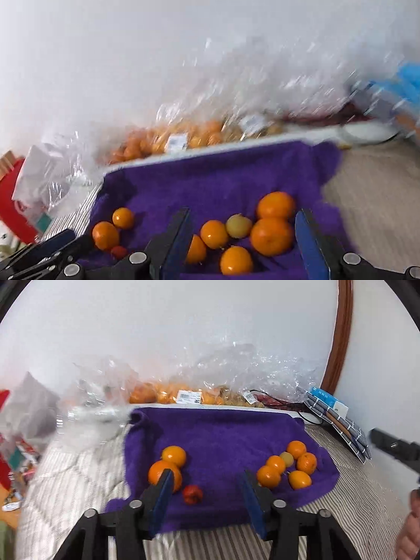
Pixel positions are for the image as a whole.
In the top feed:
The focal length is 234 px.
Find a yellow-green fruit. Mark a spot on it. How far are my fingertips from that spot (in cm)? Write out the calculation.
Where the fingertips would meet: at (246, 218), depth ~ 12.9 cm
Yellow-green fruit: at (238, 226), depth ~ 24.6 cm
Ahead = object depth - fingertip depth = 24.6 - 12.9 = 11.7 cm
Right of the fingertips ~ -0.8 cm
Down from the fingertips ~ 4.2 cm
Total distance = sqrt(ahead**2 + right**2 + down**2) = sqrt(11.7**2 + (-0.8)**2 + 4.2**2) = 12.5 cm
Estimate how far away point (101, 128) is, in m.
0.41
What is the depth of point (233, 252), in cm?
21.4
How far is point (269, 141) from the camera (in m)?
0.35
